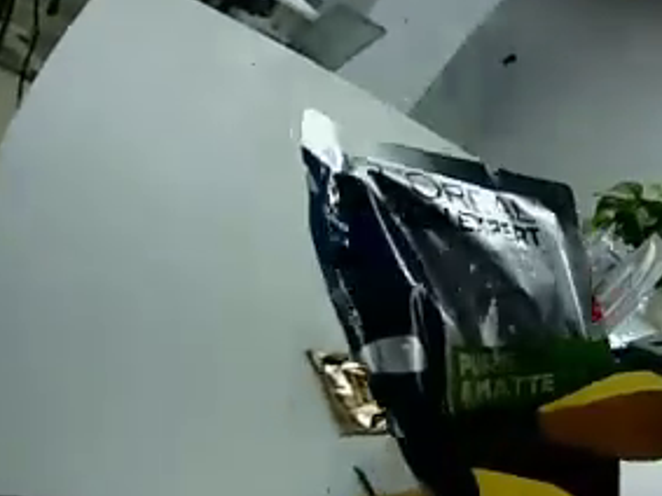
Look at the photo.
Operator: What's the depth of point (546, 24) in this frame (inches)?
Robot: 129.9
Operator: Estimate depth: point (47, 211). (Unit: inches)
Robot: 10.2
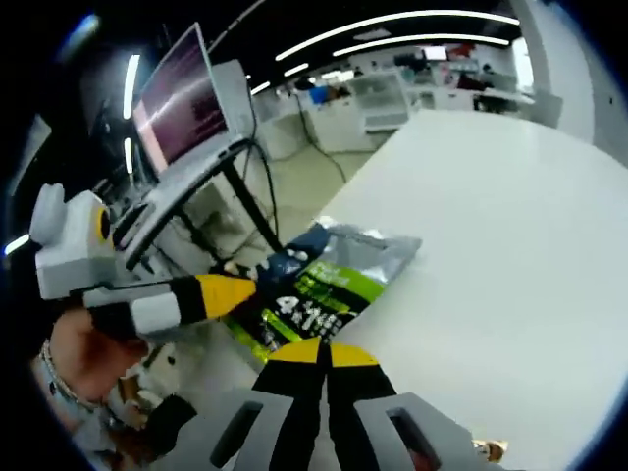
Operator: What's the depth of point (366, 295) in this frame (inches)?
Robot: 5.5
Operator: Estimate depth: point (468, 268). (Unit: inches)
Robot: 6.2
